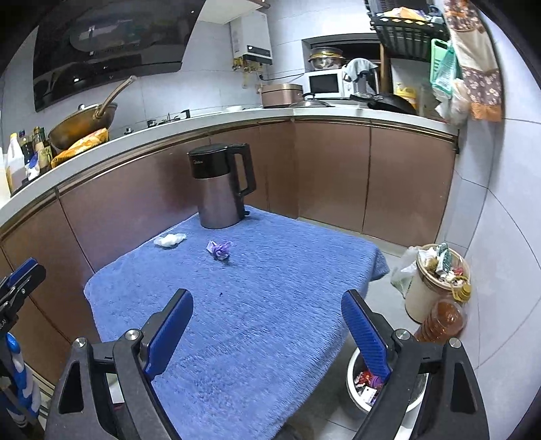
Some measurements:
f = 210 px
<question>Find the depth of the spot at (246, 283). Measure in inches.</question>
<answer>16.5 inches</answer>
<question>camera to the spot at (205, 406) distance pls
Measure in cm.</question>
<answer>20.4 centimetres</answer>
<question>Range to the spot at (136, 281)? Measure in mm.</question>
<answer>440 millimetres</answer>
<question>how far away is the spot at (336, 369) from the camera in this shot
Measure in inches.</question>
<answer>24.5 inches</answer>
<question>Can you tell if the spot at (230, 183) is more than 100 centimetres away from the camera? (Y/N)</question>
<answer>N</answer>
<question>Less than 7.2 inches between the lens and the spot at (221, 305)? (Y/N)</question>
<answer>N</answer>
